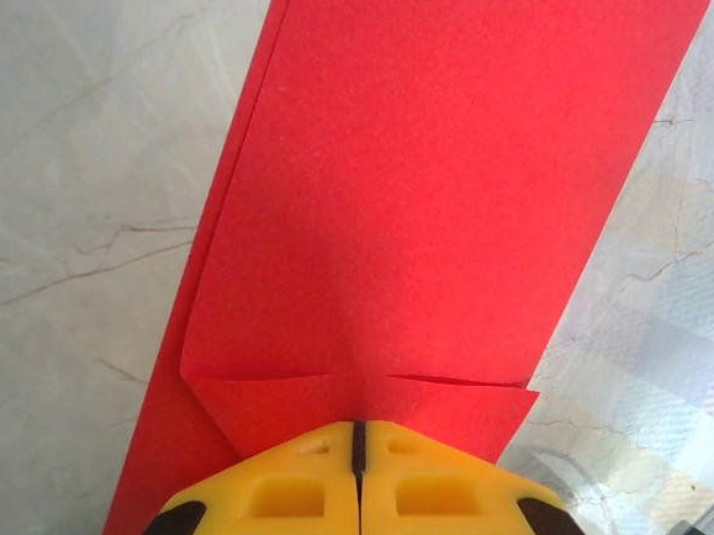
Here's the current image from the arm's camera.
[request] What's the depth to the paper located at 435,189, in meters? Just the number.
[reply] 0.082
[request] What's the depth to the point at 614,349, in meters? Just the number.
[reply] 0.160
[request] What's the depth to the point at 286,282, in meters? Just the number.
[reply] 0.071
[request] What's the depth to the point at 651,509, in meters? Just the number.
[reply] 0.288
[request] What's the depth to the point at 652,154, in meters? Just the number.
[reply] 0.126
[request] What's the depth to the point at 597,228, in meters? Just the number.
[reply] 0.120
